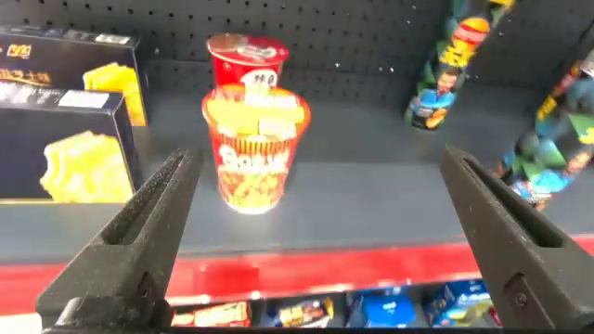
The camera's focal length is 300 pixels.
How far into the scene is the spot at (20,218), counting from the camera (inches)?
Approximately 10.3 in.
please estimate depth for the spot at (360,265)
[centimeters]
Approximately 29.9 cm.
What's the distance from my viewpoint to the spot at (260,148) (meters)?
Approximately 0.243 m.
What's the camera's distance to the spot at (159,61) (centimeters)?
Approximately 42.2 cm.
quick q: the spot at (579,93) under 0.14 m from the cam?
Nope.
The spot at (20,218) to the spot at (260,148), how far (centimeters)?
Approximately 22.1 cm.
